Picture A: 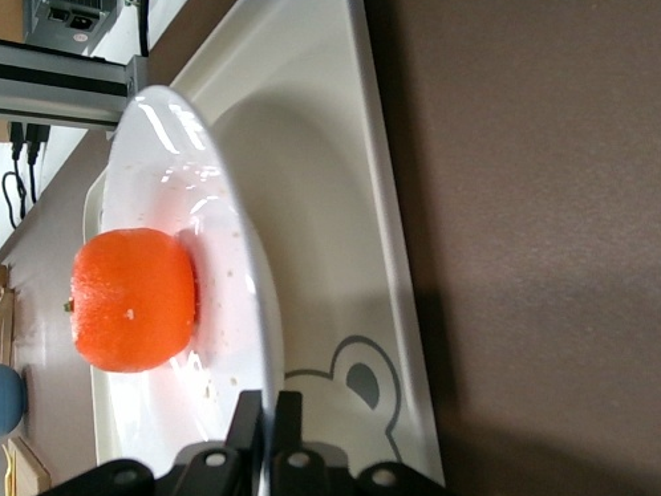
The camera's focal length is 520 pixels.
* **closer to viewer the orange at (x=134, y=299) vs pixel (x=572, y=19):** pixel (x=572, y=19)
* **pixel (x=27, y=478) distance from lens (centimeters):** 74.3
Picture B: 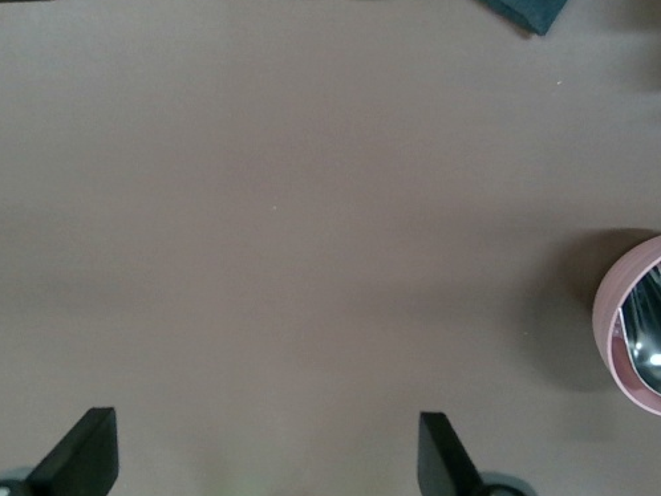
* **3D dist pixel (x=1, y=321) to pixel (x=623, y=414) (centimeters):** 74.6
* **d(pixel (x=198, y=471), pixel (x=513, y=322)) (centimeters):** 42.8
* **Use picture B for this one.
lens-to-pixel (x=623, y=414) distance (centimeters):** 64.1
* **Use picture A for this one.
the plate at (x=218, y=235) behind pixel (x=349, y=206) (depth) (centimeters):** 3.3
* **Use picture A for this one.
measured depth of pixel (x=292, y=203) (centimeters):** 21.5
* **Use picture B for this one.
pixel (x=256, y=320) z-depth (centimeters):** 58.8
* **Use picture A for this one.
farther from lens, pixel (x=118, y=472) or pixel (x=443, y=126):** pixel (x=443, y=126)
